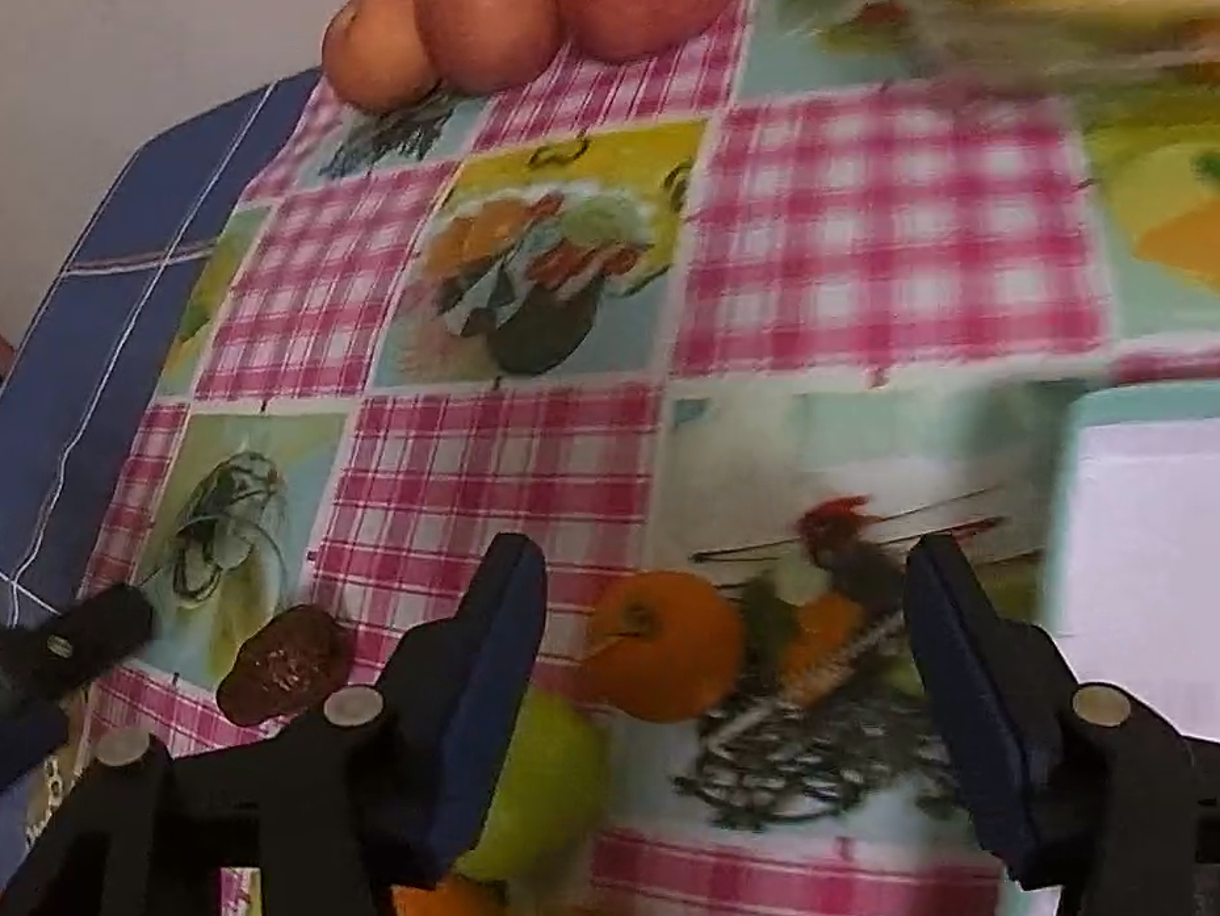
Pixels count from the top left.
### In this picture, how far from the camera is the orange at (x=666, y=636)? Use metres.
0.16

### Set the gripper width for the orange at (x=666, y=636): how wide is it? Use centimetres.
3

